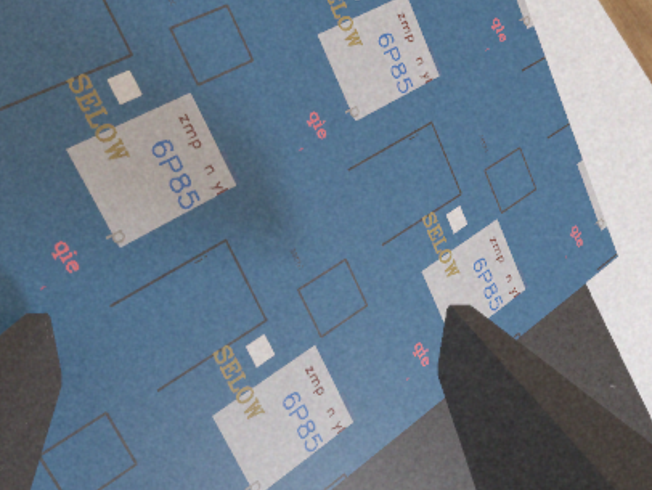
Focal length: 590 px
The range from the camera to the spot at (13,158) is 0.105 meters.
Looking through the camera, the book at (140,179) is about 0.117 meters away.
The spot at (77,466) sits 0.111 meters from the camera.
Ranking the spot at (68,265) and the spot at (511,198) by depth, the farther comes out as the spot at (511,198).
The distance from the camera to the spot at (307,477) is 0.137 meters.
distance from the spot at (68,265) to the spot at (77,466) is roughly 0.040 meters
